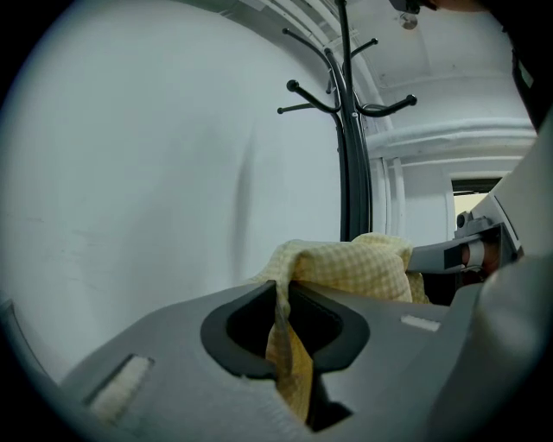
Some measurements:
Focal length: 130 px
In camera coordinates, the point at x=289, y=188 has a depth of 67.2 centimeters.
From where the picture was taken, the point at x=317, y=235 is about 83.5 centimeters away.
Out of the point at x=338, y=105 and the point at x=310, y=118, closest to the camera is the point at x=338, y=105.
